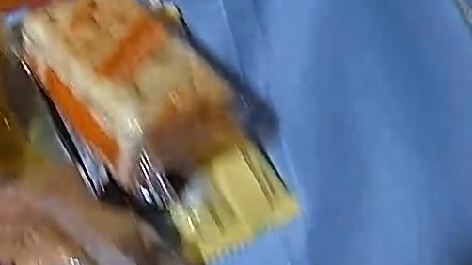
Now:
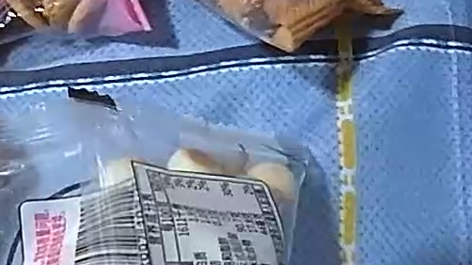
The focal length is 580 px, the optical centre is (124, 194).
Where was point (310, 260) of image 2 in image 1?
out of view
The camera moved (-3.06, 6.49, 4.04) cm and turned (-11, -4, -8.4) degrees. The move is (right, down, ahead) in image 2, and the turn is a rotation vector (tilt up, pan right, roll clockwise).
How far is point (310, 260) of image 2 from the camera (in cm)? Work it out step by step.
Match in image 1: out of view, so can't triangulate
Estimated depth: about 15.2 cm
